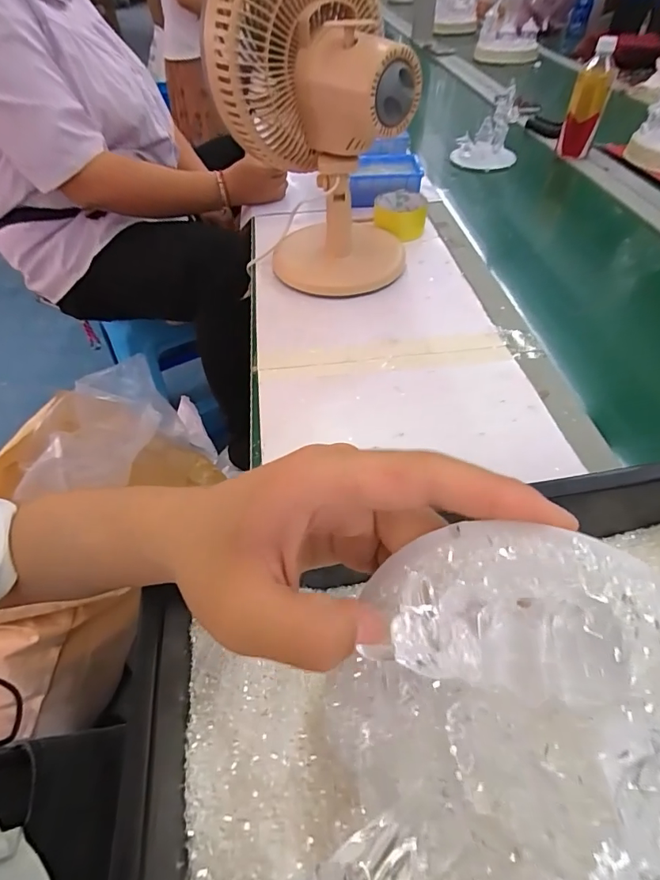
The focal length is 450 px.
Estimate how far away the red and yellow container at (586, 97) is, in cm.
86.1
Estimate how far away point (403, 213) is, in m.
0.703
